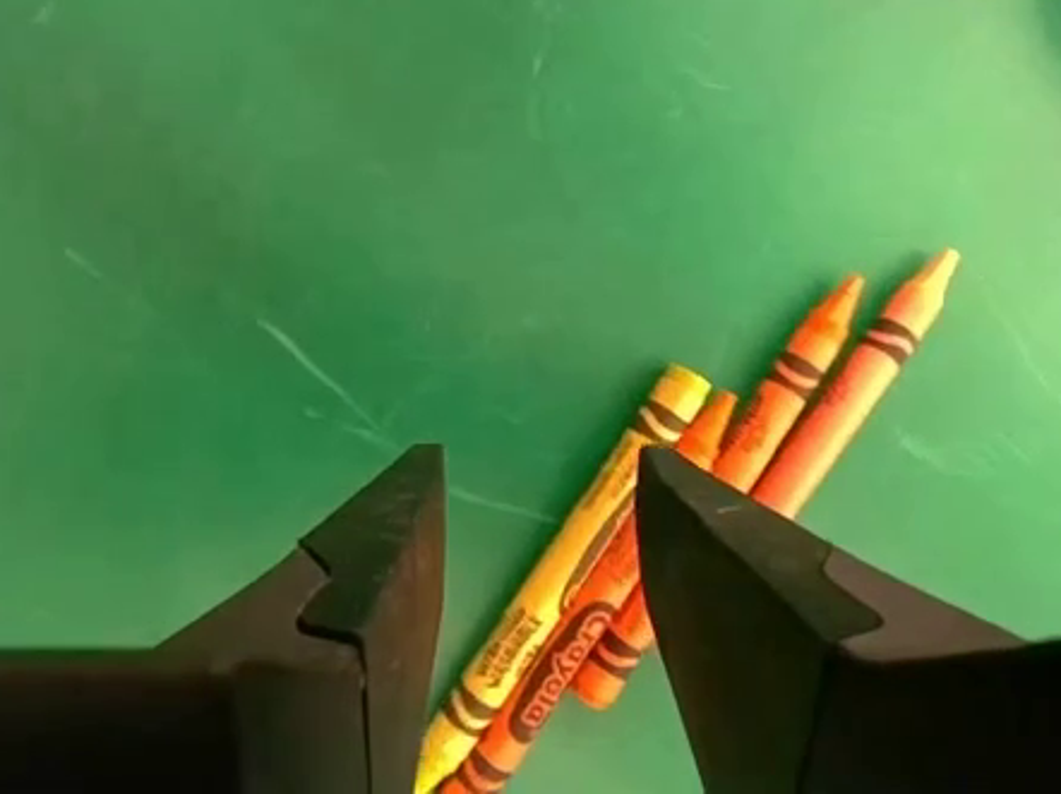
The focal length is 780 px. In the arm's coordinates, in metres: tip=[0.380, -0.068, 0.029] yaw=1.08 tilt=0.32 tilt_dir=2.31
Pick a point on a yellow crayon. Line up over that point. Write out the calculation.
Yellow crayon: pixel (670, 406)
Where the gripper would land: (522, 447)
Gap right in the image ≈ 0.027 m
Gap up in the image ≈ 0.007 m
Image right, in the arm's axes = (cos(yaw), sin(yaw)) = (cos(1.08), sin(1.08)) = (0.471, 0.882)
Image up, in the arm's axes = (-sin(yaw), cos(yaw)) = (-0.882, 0.471)
Move = gap right · image right + gap up · image up = 0.027 · (0.471, 0.882) + 0.007 · (-0.882, 0.471) = (0.007, 0.027) m
New position = tip + move = (0.380, -0.068) + (0.007, 0.027) = (0.387, -0.041) m
Length of the move = √(0.007² + 0.027²) = 0.028 m
Lined up before the move (within 0.02 m)? 0.028 ≥ 0.02, so no
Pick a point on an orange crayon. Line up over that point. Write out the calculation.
Orange crayon: pixel (819, 437)
Where the gripper would land: (522, 447)
Gap right in the image ≈ 0.056 m
Gap up in the image ≈ 0.001 m
Image right, in the arm's axes = (cos(yaw), sin(yaw)) = (cos(1.08), sin(1.08)) = (0.471, 0.882)
Image up, in the arm's axes = (-sin(yaw), cos(yaw)) = (-0.882, 0.471)
Move = gap right · image right + gap up · image up = 0.056 · (0.471, 0.882) + 0.001 · (-0.882, 0.471) = (0.025, 0.050) m
New position = tip + move = (0.380, -0.068) + (0.025, 0.050) = (0.405, -0.018) m
Length of the move = √(0.025² + 0.050²) = 0.056 m
Lined up before the move (within 0.02 m)? 0.056 ≥ 0.02, so no
